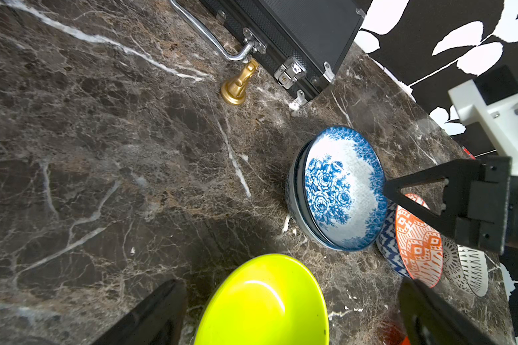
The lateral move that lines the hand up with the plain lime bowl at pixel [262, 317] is 27 millimeters left.
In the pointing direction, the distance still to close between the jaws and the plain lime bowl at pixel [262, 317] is 60 millimeters.
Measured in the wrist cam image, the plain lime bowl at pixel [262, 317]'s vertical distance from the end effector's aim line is 122 millimeters down.
